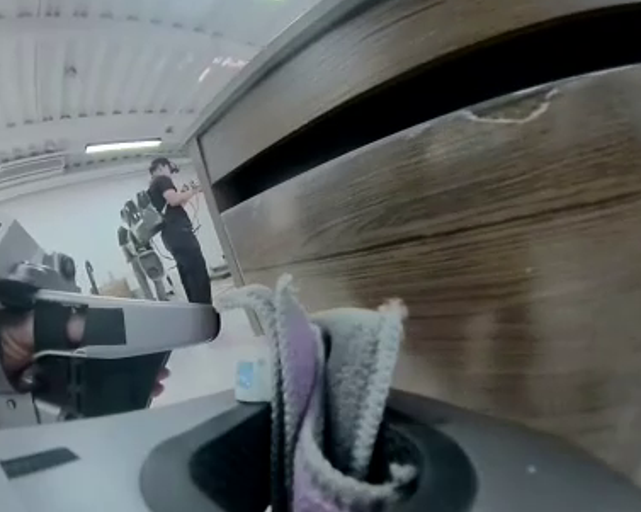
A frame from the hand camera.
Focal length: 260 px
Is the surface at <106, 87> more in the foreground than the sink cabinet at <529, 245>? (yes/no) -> no
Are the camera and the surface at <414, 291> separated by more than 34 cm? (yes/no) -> no
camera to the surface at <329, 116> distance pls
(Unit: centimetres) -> 14.9 cm
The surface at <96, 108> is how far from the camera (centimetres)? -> 234.3 cm
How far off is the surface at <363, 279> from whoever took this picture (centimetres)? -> 17.1 cm
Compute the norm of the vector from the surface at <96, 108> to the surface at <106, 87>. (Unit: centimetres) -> 42.2 cm
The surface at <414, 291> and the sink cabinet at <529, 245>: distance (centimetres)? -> 7.0 cm
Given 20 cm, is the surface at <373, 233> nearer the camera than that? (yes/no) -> yes
